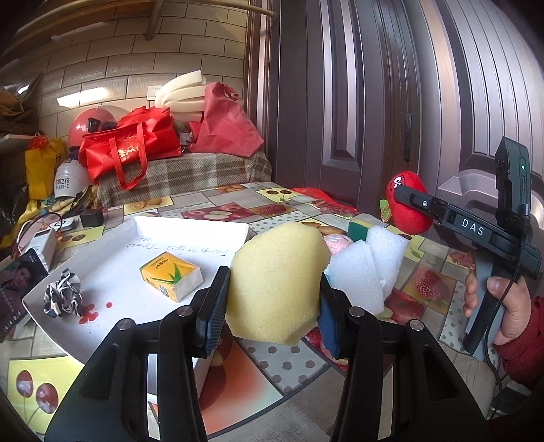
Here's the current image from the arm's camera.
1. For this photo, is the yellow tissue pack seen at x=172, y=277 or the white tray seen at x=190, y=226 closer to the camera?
the yellow tissue pack
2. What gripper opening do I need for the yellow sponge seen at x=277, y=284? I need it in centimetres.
4.4 cm
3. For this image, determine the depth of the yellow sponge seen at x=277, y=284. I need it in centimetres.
8.9 cm
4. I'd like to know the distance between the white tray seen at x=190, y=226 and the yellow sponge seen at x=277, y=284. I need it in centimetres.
30.9 cm
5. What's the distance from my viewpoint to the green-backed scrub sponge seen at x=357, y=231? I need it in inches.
12.9 in
